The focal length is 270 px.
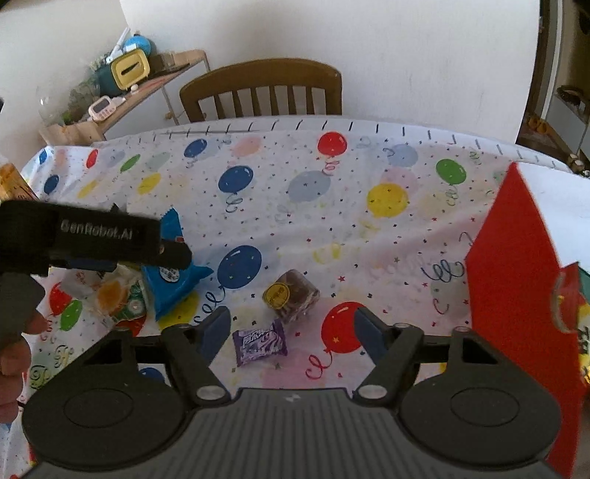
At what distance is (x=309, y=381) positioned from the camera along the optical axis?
17.1cm

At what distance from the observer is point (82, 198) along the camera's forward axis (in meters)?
0.381

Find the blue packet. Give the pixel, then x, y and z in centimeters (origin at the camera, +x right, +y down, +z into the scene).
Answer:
[173, 284], at (-9.8, 3.1, 21.3)

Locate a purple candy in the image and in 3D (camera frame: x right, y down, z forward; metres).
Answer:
[260,343], at (-0.022, 0.069, 0.187)

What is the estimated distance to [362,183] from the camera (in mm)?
283

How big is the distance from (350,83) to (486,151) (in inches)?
29.37

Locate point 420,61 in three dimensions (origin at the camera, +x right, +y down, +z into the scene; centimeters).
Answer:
(44.5, -64.2, 72.4)

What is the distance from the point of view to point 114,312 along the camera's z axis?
200mm

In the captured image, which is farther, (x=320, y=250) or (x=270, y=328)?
(x=320, y=250)

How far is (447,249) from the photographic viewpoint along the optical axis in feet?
0.712

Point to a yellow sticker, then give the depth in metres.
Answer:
[278,295], 0.191 metres

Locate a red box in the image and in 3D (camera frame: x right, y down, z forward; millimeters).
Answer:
(516, 287), at (127, 23, 116)

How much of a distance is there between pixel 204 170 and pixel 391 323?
292 millimetres

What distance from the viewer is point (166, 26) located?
75.9 centimetres

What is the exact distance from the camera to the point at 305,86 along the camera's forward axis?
589mm

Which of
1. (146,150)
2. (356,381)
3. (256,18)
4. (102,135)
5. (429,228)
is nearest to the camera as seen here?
(356,381)

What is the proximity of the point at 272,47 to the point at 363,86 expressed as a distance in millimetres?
363

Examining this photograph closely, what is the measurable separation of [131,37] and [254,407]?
1288mm

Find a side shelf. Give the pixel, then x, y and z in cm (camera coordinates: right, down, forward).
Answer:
(145, 93), at (-44.4, -46.2, 65.6)

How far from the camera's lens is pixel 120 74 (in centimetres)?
66.9

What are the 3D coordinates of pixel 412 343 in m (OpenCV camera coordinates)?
(0.038, 0.031, 0.077)

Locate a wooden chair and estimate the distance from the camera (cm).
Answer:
[264,73], 59.9 cm

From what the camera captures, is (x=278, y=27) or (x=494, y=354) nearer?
(x=494, y=354)
